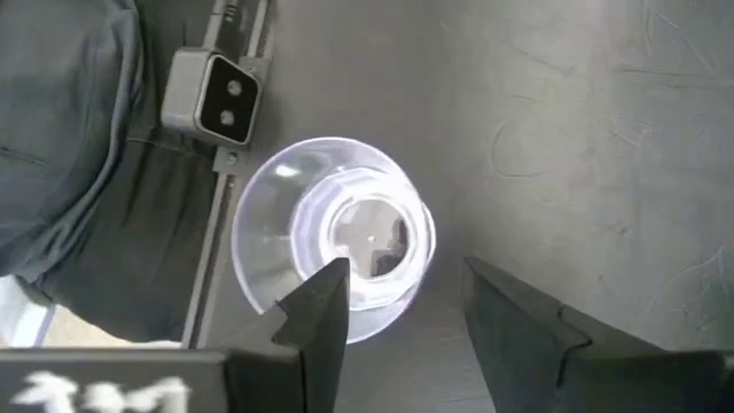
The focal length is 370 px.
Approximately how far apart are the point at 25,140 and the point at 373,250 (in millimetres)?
494

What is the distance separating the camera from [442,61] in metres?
0.210

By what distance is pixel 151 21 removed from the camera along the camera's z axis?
0.561 metres

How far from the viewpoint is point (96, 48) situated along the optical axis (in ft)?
1.624

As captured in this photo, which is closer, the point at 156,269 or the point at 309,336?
the point at 309,336

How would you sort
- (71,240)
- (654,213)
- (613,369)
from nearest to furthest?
(613,369) → (654,213) → (71,240)

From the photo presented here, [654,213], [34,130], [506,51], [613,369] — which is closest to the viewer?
[613,369]

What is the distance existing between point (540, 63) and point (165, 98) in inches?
7.93

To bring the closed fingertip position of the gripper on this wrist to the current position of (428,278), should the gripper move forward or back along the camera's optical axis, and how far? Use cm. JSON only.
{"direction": "forward", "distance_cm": 9.3}

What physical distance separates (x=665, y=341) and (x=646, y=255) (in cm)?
4.1

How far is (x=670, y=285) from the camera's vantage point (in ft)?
0.570

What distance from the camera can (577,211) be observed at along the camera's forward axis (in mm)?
186

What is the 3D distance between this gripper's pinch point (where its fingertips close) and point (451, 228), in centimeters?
9.8

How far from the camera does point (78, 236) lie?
20.68 inches

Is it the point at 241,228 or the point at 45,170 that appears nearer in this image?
the point at 241,228

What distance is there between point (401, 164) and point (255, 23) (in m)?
0.136

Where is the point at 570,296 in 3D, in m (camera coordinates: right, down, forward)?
(0.101, 0.045, 0.184)

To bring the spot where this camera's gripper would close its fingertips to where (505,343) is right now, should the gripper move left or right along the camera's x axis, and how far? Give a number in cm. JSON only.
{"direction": "right", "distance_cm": 1.8}

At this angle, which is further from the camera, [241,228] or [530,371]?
[241,228]

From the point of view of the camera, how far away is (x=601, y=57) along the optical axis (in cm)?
18.9

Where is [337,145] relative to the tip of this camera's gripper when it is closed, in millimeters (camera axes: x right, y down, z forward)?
(-23, -43, 38)

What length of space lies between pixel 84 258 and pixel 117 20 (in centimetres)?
34.6

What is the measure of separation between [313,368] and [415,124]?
6.64 inches

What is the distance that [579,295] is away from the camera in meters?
0.183

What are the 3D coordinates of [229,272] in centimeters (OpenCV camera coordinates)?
(-8.7, 4.1, 23.2)

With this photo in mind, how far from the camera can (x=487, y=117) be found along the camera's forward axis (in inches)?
7.92

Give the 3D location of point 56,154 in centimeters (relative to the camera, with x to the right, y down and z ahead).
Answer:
(-40.5, -6.9, 47.5)
